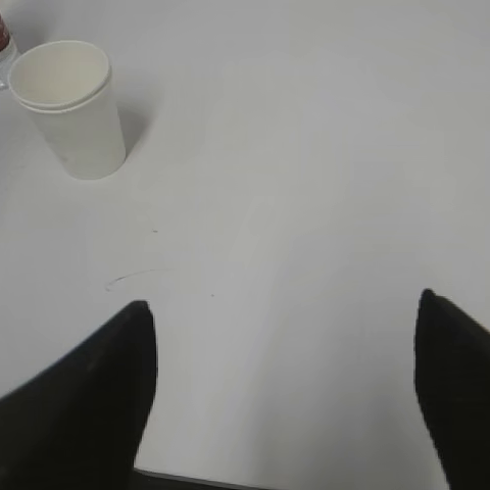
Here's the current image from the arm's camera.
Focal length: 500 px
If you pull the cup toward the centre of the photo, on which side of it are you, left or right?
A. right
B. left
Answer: A. right
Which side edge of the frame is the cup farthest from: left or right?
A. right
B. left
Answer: A. right
